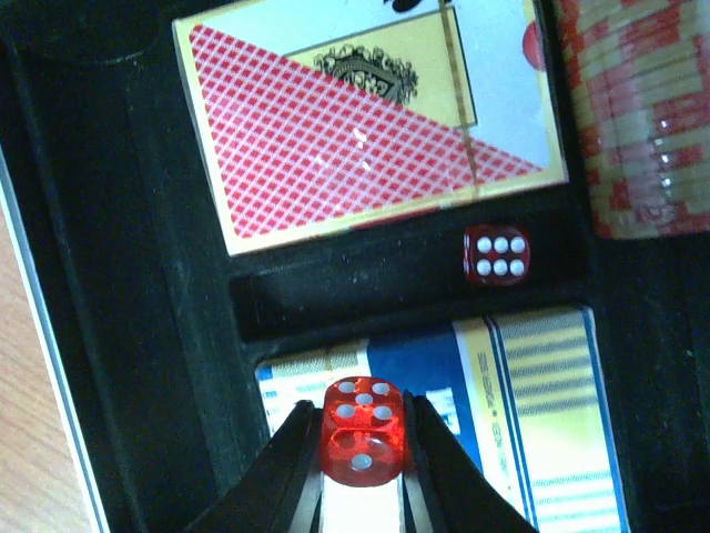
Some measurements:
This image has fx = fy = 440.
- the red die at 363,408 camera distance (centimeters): 8.5
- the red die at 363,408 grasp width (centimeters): 1.5
